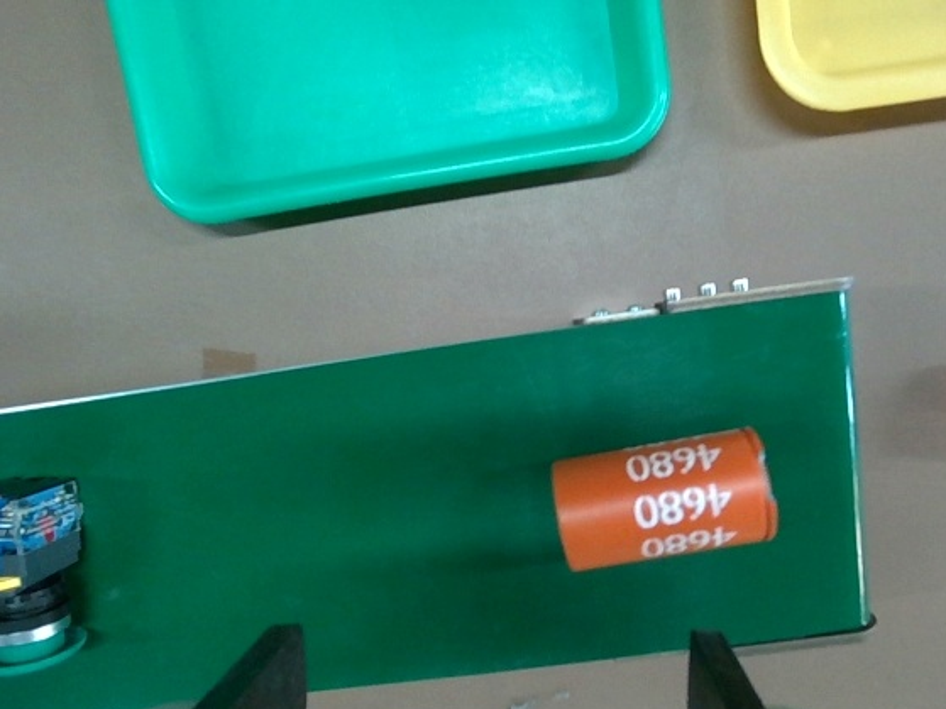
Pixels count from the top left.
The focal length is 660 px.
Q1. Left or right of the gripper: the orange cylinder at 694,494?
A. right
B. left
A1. A.

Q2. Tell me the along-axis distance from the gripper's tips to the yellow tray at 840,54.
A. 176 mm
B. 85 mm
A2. A.

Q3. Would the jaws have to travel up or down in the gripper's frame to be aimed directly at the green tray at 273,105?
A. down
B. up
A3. B.

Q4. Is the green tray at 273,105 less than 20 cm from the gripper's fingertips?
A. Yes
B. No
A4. B.

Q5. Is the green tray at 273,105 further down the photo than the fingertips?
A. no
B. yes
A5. A.

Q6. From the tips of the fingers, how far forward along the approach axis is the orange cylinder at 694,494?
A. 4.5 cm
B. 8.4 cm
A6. B.

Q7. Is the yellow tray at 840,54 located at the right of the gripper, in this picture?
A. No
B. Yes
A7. B.

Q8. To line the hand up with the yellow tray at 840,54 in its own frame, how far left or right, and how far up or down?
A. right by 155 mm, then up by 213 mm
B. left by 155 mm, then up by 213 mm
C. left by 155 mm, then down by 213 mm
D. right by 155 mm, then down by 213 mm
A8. A.

